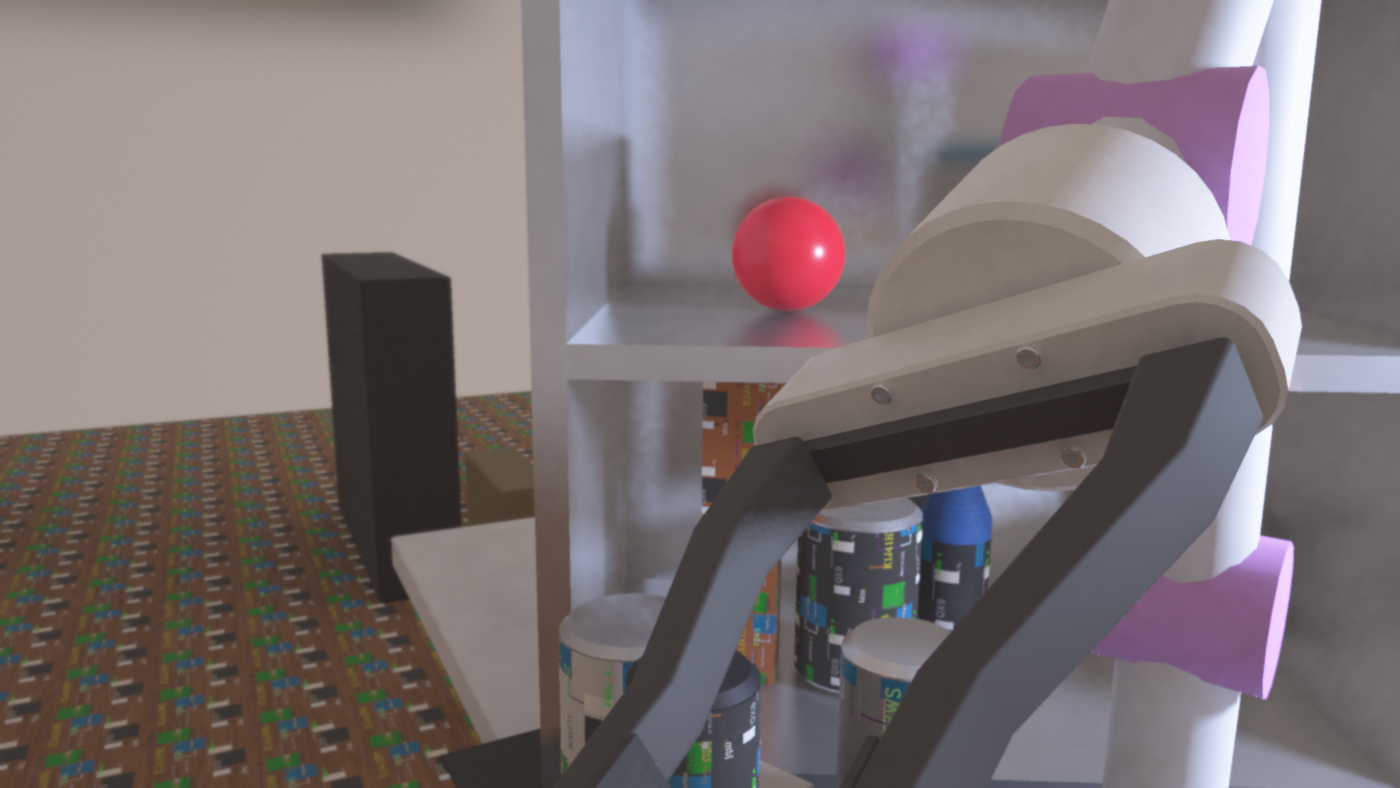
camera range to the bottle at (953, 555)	66.0 cm
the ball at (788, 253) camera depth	57.5 cm
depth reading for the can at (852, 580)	59.4 cm
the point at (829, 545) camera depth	59.5 cm
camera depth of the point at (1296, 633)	63.1 cm
